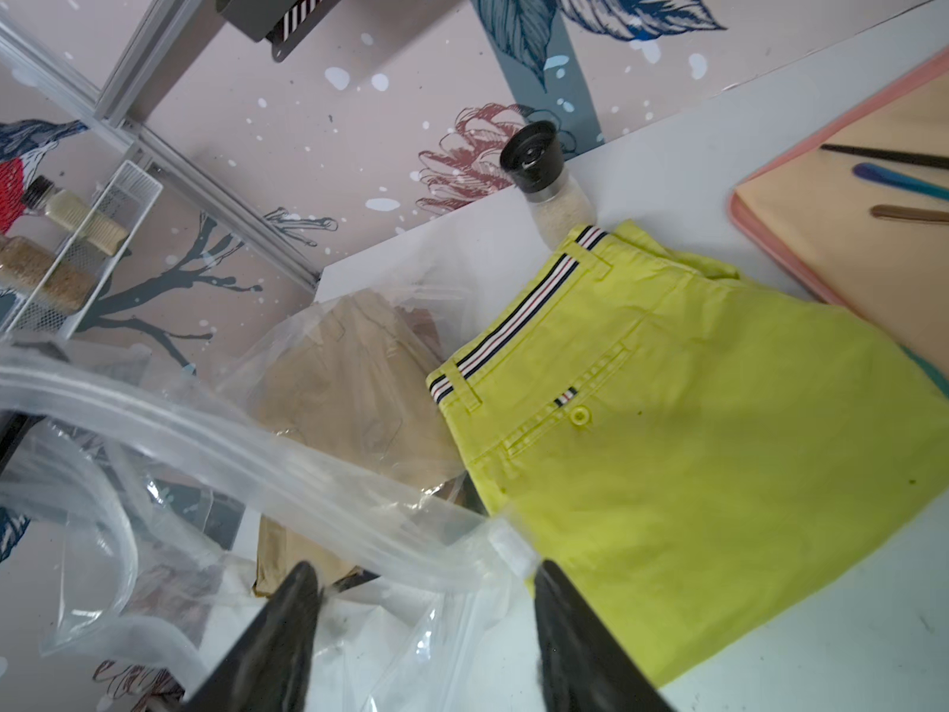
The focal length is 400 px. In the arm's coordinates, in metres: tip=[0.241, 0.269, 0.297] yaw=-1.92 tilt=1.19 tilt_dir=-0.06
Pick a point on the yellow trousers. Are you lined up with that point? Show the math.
Yellow trousers: pixel (704, 431)
Spot straight below the gripper: (634, 632)
Offset right in the picture ≈ 0.073 m
Offset up in the picture ≈ 0.102 m
Picture right, in the arm's axes = (cos(yaw), sin(yaw)) = (cos(-1.92), sin(-1.92)) = (-0.342, -0.940)
Picture up, in the arm's axes = (-sin(yaw), cos(yaw)) = (0.940, -0.342)
Move = offset right * picture right + offset up * picture up = 0.073 * (-0.342, -0.940) + 0.102 * (0.940, -0.342) = (0.071, -0.104) m
Target = tip + move = (0.241, 0.269) + (0.071, -0.104) = (0.312, 0.165) m
Distance to move = sqrt(0.071^2 + (-0.104)^2) = 0.126 m
Lined up (within 0.02 m)? 0.126 >= 0.02, so no
